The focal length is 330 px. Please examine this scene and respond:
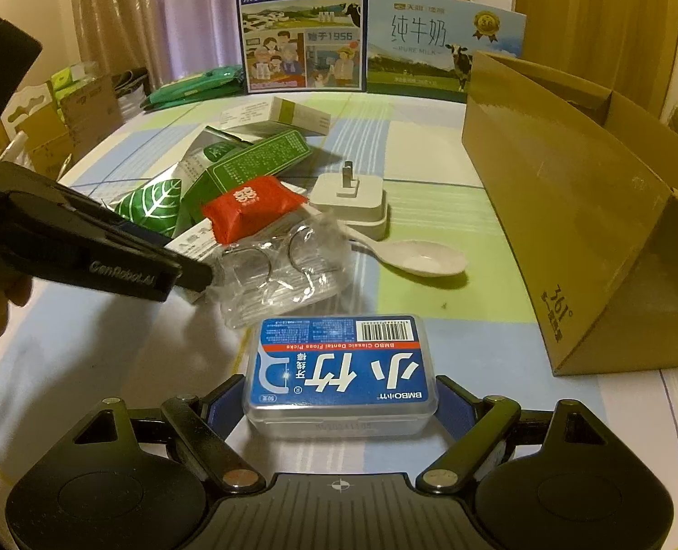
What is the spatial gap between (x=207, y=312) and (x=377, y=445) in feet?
0.437

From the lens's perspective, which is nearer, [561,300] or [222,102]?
[561,300]

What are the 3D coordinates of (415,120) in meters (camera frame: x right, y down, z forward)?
(0.111, -0.227, 0.454)

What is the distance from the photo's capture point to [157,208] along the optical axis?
251mm

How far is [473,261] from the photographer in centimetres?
24.3

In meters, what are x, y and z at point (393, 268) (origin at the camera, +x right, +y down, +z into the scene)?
(0.038, -0.005, 0.237)

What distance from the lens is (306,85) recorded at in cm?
55.4

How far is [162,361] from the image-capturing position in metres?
0.181

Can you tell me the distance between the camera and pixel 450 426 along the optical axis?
0.361 ft

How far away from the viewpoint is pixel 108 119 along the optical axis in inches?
40.92

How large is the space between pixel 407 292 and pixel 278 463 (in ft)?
0.434

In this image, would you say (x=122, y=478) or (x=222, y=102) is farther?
(x=222, y=102)

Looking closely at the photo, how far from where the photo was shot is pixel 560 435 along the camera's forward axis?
2.39 inches

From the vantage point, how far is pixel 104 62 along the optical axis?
4.136 ft

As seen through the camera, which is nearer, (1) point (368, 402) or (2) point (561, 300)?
(1) point (368, 402)

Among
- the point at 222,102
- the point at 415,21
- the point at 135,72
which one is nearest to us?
the point at 415,21

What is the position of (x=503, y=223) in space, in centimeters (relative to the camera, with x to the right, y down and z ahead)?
(14.2, -4.6, 27.0)

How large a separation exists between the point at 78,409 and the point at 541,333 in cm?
30.0

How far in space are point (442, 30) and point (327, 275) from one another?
52.0 centimetres

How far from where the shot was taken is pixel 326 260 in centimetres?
18.9

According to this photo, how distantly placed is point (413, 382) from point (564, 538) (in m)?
0.091

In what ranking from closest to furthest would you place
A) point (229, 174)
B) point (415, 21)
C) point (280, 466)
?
point (280, 466), point (229, 174), point (415, 21)

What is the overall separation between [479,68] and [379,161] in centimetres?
16.0
